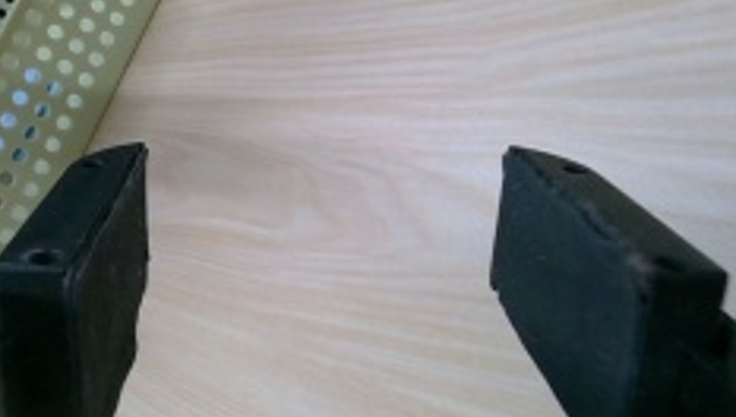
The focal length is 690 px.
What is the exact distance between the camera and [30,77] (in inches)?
14.62

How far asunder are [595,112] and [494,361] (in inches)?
3.09

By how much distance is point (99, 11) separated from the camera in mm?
398

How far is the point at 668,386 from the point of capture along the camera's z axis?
0.07 meters

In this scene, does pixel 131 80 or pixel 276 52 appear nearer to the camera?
pixel 276 52

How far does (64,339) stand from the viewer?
2.78 inches

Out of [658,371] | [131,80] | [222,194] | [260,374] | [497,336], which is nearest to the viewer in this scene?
[658,371]

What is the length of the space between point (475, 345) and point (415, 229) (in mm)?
45

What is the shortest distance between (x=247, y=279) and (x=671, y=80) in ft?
0.53

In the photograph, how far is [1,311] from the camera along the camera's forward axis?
69mm

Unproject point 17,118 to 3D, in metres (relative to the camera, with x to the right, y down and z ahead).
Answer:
(-0.202, -0.051, 0.367)

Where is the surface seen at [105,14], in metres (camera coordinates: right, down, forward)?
(-0.163, -0.121, 0.401)

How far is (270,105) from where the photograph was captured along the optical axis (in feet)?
1.02

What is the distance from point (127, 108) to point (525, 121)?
259mm

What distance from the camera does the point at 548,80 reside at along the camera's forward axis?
228mm

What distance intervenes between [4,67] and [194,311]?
7.59 inches

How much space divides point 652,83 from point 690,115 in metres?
0.01

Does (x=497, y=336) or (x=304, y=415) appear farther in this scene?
(x=304, y=415)

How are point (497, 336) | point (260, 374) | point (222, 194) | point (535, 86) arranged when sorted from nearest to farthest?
point (497, 336) → point (535, 86) → point (260, 374) → point (222, 194)

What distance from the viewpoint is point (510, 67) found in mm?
239

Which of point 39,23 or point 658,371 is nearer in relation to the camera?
point 658,371

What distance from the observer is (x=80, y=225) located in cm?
7.7

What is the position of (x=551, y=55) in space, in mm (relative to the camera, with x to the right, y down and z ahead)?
(58, -50, 231)
